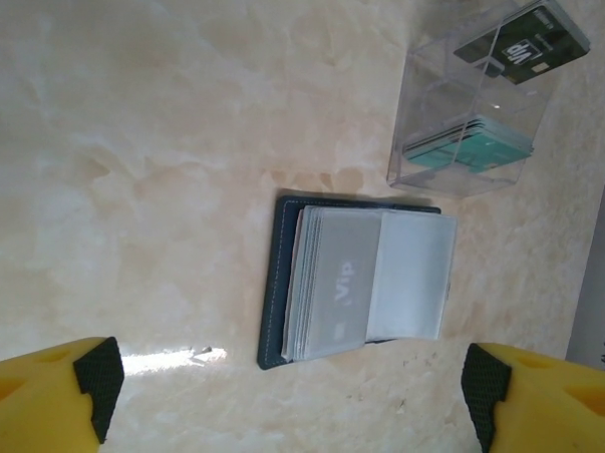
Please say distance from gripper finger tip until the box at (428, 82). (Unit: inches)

10.3 inches

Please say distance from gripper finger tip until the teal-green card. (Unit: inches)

8.4 inches

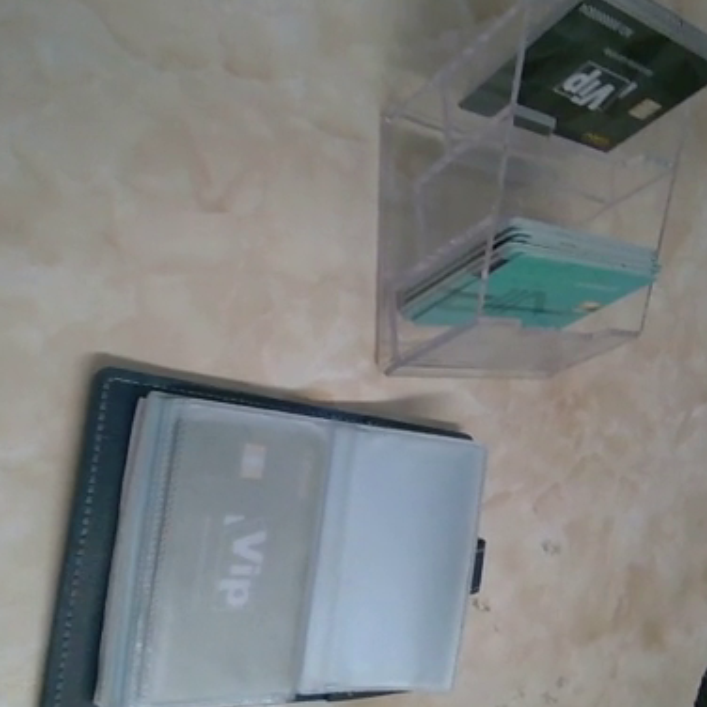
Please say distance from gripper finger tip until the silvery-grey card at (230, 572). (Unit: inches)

5.5 inches

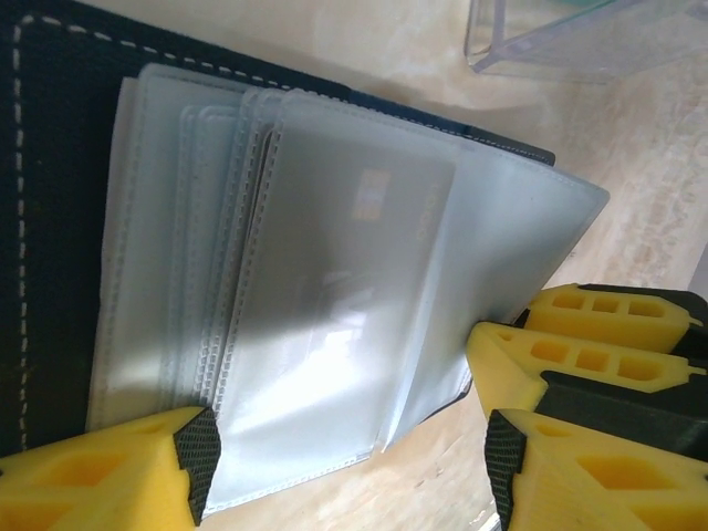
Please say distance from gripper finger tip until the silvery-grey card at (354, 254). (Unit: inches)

1.5 inches

